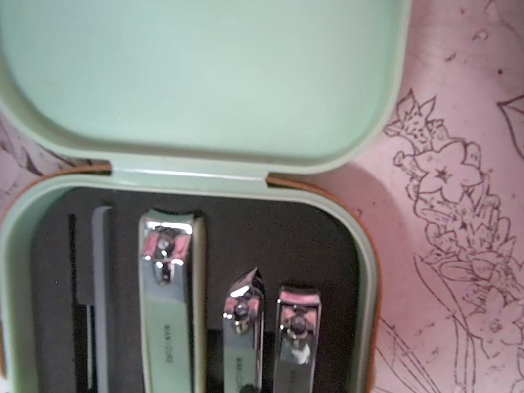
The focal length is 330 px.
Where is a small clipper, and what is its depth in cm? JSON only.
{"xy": [298, 302], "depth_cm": 10.1}
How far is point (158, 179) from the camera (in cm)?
9.2
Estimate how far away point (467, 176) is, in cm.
10.9
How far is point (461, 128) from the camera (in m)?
0.107
